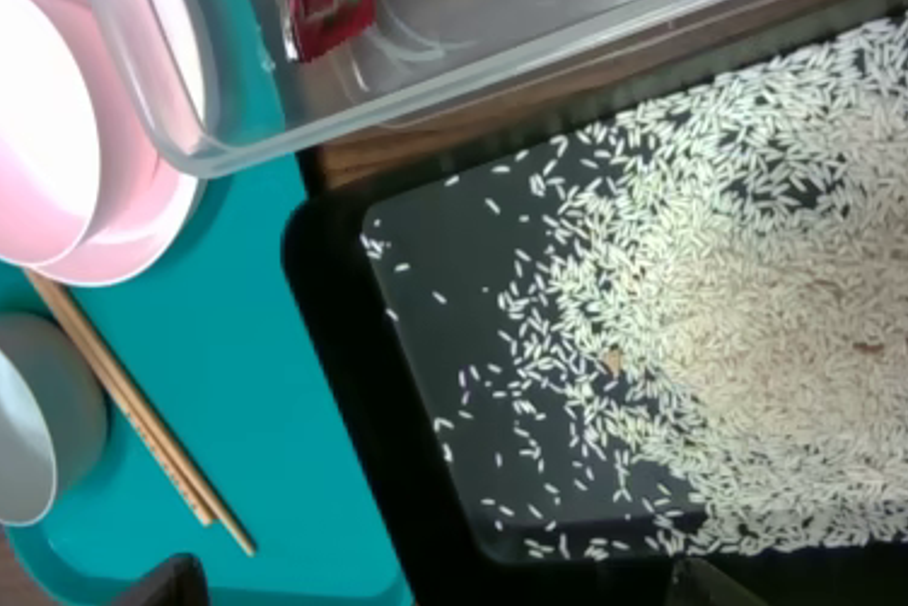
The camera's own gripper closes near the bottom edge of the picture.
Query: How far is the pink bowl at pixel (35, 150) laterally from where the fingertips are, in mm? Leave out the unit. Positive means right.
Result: -197
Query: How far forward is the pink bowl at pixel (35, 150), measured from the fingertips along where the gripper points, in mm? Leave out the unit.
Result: 308
